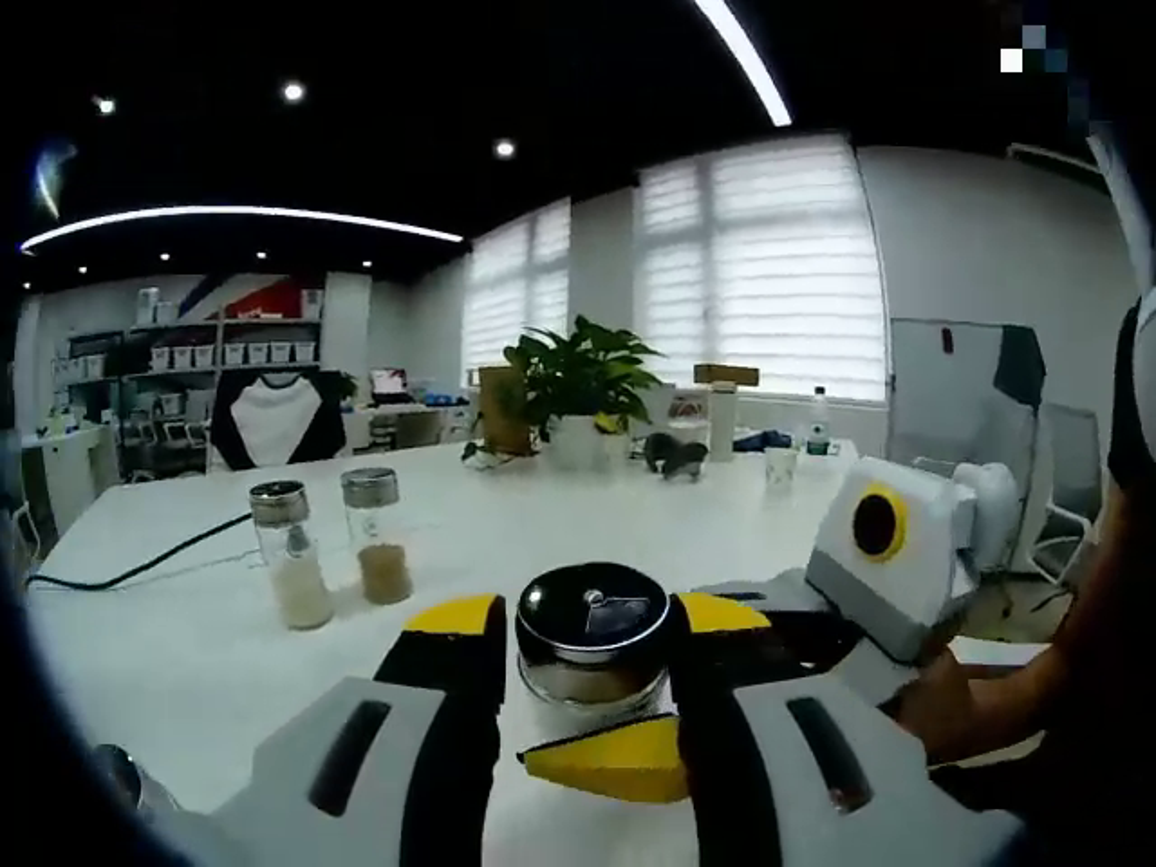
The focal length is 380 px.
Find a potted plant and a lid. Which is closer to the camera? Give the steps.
Potted plant: at (584, 378), depth ≈ 84.8 cm
Lid: at (587, 605), depth ≈ 10.0 cm
Compare the depths: 10.0 < 84.8
Closer to the camera: lid
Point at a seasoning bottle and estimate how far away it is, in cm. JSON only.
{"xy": [279, 504], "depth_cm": 21.6}
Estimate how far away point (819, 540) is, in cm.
14.0
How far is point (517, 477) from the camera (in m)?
0.820
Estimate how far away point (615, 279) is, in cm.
271.8
